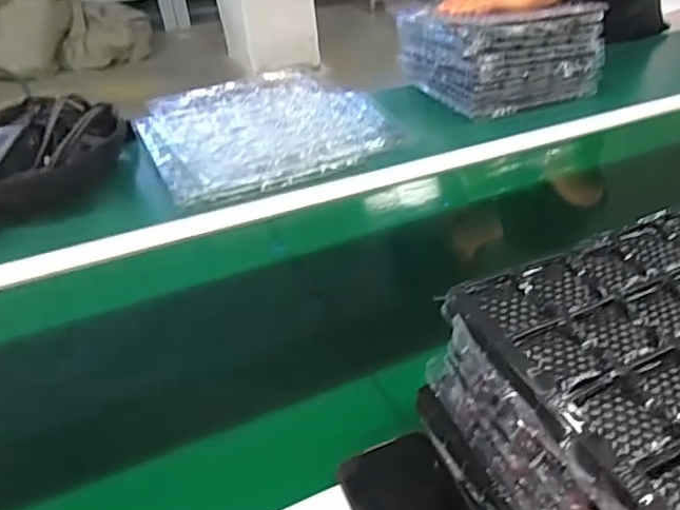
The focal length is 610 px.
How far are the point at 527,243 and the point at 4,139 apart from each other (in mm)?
1177

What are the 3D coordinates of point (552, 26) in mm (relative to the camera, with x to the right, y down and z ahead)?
(359, -383, 1007)

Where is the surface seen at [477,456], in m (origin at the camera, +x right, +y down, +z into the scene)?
(0.097, 0.142, 0.417)

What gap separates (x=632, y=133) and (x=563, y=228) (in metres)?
0.268

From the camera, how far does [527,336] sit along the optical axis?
381mm

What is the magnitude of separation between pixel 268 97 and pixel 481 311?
0.714 metres

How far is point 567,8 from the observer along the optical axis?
1.006 metres

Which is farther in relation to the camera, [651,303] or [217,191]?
[217,191]

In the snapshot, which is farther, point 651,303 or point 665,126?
point 665,126

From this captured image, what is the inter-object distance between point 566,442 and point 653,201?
1223mm

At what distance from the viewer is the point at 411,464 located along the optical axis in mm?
453

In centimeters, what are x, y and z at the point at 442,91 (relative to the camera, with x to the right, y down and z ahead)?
(18.5, -28.9, 108.5)

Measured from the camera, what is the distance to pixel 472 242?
1.521 metres

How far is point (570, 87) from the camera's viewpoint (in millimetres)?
1054

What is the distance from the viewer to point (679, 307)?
1.321 feet

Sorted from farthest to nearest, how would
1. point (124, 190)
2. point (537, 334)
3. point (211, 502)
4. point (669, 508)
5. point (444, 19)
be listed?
point (444, 19) → point (124, 190) → point (211, 502) → point (537, 334) → point (669, 508)

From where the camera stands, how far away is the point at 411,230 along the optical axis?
1.460 metres

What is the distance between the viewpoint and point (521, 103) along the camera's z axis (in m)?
1.023

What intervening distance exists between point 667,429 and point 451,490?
176 mm

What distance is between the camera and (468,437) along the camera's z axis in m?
0.428

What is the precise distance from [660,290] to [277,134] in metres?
0.607

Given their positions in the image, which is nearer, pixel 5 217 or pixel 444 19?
pixel 5 217

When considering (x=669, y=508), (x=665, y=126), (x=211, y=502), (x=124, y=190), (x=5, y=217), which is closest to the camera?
(x=669, y=508)
